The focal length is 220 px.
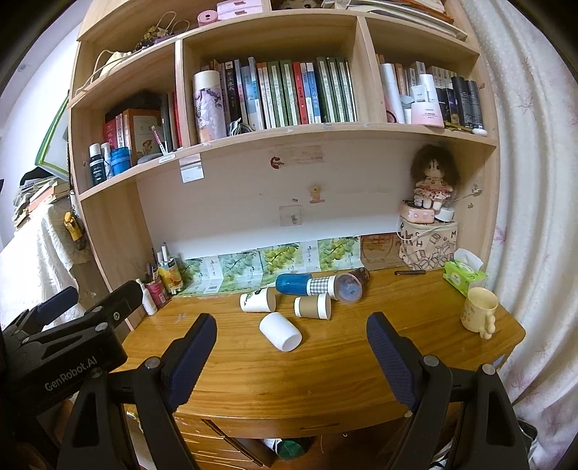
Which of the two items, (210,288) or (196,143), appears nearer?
(196,143)

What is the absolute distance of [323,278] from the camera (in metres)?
0.62

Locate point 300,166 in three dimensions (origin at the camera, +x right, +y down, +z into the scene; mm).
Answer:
(25, -282, 672)

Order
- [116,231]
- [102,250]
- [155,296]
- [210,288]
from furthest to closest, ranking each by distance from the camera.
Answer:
[210,288]
[155,296]
[116,231]
[102,250]

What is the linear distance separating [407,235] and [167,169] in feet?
2.82

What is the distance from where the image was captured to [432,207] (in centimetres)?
62.5

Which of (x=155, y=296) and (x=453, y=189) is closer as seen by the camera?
(x=453, y=189)

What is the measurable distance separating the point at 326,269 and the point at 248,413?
1.844 feet

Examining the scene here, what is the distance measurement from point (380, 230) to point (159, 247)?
2.784 feet

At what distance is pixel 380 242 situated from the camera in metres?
0.78

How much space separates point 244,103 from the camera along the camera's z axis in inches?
17.55

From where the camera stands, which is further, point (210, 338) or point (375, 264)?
point (375, 264)

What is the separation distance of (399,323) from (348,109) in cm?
55.4

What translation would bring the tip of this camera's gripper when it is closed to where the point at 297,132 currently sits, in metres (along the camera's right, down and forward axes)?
(0.007, -0.261, 0.237)

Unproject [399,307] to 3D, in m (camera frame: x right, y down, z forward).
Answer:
(0.289, 0.143, 0.545)

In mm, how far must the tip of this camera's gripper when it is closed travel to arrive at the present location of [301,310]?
430

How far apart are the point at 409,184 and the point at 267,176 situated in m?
0.50

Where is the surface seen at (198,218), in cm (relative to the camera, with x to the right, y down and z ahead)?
(-33.1, -12.8, 73.0)

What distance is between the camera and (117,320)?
3.73 inches

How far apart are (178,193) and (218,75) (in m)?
0.45

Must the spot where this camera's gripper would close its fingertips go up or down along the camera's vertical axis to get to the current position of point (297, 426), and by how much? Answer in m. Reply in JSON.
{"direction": "down", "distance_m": 0.301}

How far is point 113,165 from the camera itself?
43.5cm

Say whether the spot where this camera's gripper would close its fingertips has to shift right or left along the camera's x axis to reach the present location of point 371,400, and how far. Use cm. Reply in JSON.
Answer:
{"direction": "right", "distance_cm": 14.3}

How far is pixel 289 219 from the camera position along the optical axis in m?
0.74

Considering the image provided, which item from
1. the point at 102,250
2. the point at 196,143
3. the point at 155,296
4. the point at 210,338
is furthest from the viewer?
the point at 155,296

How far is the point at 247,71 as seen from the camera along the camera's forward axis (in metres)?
0.41

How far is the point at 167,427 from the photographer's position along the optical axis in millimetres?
42
